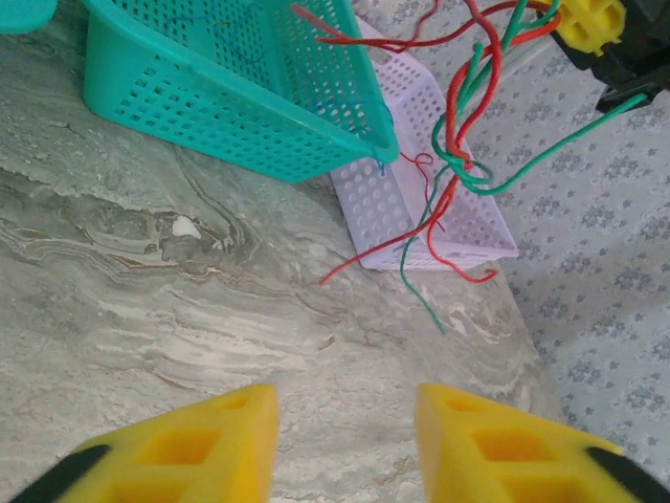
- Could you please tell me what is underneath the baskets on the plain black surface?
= The surface isn't plain black; it is greyish with a swirling, marble-like pattern.
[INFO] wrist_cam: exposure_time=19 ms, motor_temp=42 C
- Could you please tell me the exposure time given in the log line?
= The exposure time in the log line is 19 ms.
- Determine the axial distance between the fingertips and the purple basket at (403, 204). In inches, please. Digits only.
= 11.8
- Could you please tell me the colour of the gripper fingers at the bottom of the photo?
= The gripper fingers are yellow.
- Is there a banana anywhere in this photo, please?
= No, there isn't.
- How far laterally do the gripper fingers have to travel to be aligned with the purple basket at (403, 204) (inches)? Digits only. Use signs: + is right.
= 2.2
